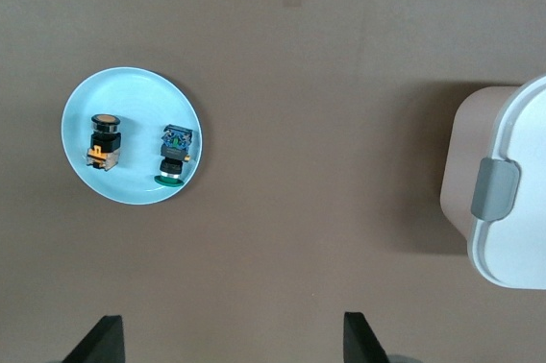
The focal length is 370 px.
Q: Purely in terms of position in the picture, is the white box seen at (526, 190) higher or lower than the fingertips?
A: higher
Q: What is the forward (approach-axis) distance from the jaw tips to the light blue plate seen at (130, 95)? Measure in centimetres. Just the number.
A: 34.0
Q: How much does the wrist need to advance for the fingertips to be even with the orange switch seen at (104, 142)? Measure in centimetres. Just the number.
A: 31.4
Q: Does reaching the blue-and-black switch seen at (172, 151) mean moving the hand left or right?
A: left
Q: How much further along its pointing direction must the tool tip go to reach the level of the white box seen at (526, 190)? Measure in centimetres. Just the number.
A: 21.4
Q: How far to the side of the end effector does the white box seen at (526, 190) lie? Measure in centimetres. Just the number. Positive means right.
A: 28.0
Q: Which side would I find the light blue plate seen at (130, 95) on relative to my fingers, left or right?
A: left
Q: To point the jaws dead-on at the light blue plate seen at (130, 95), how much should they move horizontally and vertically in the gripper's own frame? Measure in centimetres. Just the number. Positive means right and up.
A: [-16.1, 14.5]
